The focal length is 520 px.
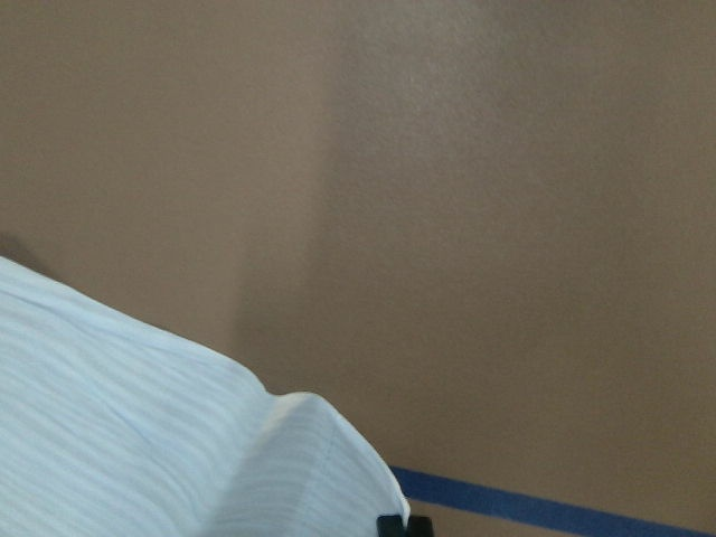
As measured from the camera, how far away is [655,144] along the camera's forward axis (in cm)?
18.9

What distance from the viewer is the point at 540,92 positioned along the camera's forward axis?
0.19 m

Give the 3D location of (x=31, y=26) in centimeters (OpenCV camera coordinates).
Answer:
(-12.5, -9.2, 19.7)

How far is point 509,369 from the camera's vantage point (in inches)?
7.30

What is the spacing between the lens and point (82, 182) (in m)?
0.19

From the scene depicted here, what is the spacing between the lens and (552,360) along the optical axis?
0.18 m

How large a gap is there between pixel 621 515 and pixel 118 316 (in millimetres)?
193

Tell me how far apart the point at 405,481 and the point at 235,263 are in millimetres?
100

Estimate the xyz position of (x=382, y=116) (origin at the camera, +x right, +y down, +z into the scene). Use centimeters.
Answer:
(0.8, -5.6, 19.2)

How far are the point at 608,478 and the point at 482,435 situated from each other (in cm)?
4.6

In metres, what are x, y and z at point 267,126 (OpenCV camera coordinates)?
(-0.034, -0.052, 0.193)

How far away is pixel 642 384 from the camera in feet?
0.60

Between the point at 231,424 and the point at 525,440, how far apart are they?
105 millimetres

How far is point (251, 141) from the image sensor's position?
19.3cm

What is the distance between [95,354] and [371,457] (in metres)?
0.11

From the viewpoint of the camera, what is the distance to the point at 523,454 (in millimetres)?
184

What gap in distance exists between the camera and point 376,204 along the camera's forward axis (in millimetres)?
190

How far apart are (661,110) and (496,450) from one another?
138 millimetres
